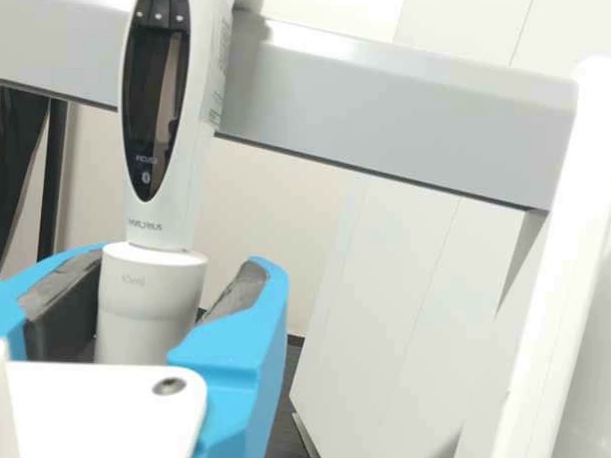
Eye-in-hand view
Q: How far apart are point (387, 309) and point (81, 172) in real space, point to point?
A: around 39.3 inches
Q: how far is point (420, 92) from point (78, 194) in real life
A: around 45.4 inches
Q: is point (81, 172) further away than 22 inches from cam
(Y/N)
A: Y
Q: Need to know if point (585, 373) is further from the camera than point (504, 302). (Y/N)
A: Y
Q: Determine whether point (78, 194) or point (582, 276) is closer to the camera.
A: point (582, 276)
